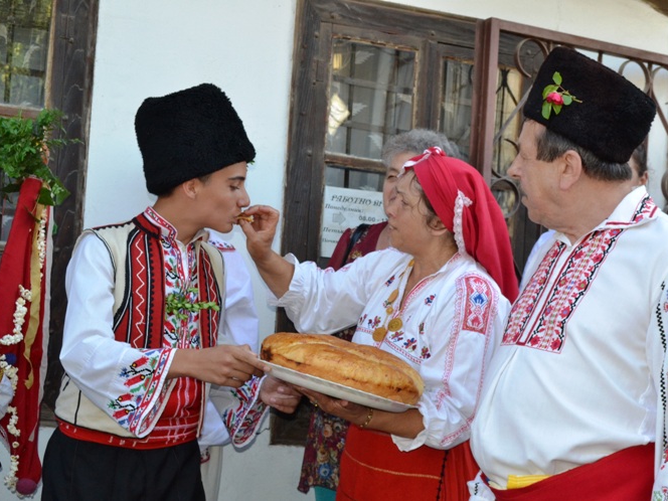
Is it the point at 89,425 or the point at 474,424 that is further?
the point at 89,425

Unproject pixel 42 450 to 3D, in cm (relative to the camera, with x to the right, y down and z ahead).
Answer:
(-134, 92, 394)

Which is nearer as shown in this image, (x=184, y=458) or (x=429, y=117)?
(x=184, y=458)

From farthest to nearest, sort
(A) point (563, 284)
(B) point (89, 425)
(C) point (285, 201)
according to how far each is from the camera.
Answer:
(C) point (285, 201) → (B) point (89, 425) → (A) point (563, 284)

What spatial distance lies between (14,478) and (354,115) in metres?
2.44

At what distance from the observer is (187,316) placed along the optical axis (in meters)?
2.84

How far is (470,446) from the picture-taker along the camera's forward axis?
2.44 m

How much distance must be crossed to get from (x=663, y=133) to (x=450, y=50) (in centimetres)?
140

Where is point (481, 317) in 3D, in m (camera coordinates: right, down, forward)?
(0.45, 0.20, 2.56)

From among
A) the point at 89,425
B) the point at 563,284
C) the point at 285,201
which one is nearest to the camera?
the point at 563,284

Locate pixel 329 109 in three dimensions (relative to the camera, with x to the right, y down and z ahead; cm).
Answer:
(-2, -72, 435)

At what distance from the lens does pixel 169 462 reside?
110 inches

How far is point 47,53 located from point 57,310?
118 cm

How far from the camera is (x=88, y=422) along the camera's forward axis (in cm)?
268

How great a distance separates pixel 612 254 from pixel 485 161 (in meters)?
1.95

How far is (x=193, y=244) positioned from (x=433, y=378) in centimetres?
101

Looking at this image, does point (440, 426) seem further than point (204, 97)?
No

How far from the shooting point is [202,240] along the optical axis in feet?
9.96

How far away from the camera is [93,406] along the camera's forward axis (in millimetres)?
2689

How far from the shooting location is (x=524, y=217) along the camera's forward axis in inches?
187

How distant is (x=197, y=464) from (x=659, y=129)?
134 inches

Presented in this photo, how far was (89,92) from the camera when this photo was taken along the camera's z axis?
3.94 m

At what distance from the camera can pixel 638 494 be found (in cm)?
200
